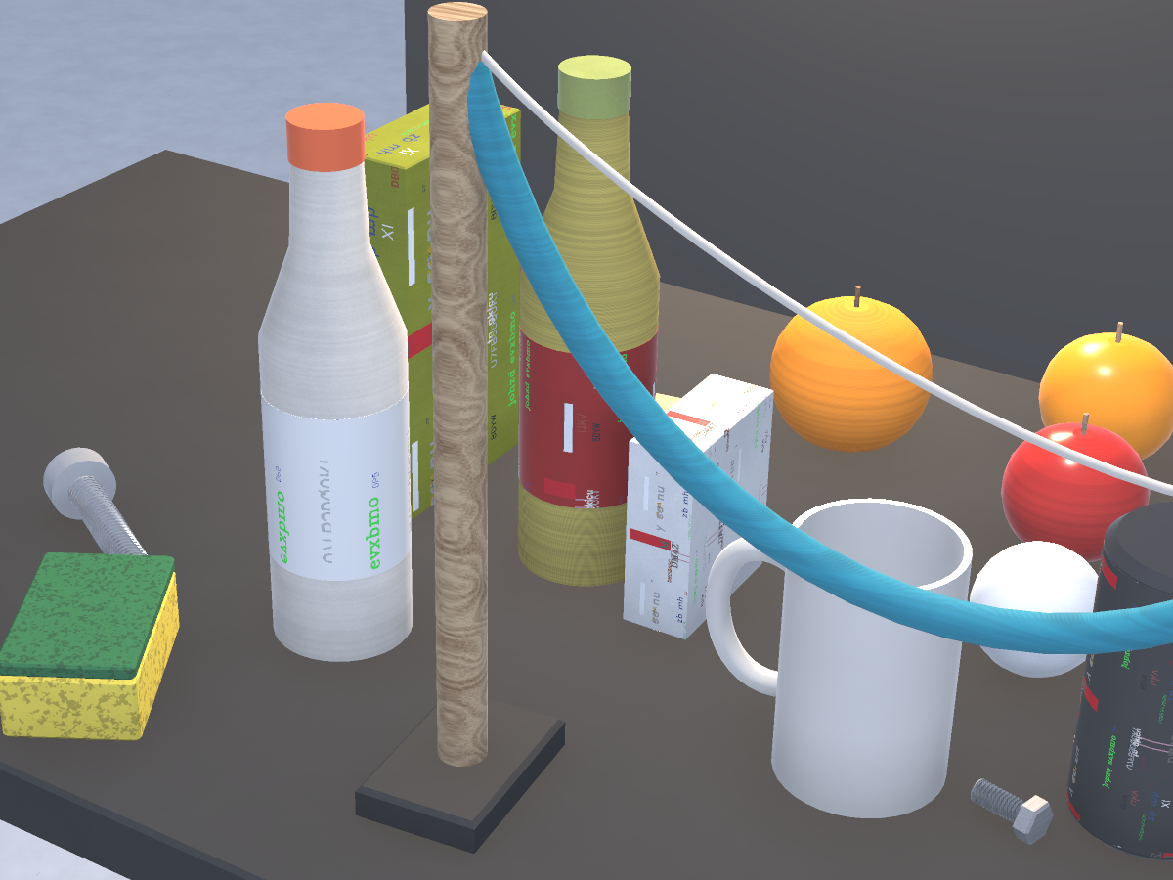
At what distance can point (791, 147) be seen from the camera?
1550 mm

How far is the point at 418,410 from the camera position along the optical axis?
1.035 metres

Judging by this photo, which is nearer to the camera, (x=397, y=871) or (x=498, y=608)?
(x=397, y=871)

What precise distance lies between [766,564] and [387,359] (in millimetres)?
225

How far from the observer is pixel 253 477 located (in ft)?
3.576

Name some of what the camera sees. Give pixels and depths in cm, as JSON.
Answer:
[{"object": "sponge", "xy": [89, 646], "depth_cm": 89.5}]

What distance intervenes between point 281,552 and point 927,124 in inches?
27.53

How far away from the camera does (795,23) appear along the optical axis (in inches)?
59.46

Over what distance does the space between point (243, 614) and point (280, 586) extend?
42 mm

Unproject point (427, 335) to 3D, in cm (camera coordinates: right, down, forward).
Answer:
(-7.2, -4.7, 102.5)

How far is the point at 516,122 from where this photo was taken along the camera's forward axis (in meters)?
1.041

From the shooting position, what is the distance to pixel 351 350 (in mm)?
888

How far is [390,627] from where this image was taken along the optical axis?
956mm

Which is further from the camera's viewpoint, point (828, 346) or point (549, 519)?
point (828, 346)

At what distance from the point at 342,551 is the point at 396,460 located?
0.144 feet

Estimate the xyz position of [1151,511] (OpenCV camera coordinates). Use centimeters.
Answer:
(20.8, 2.6, 83.3)

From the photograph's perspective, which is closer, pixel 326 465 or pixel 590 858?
pixel 590 858

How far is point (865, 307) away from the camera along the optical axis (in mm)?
1100
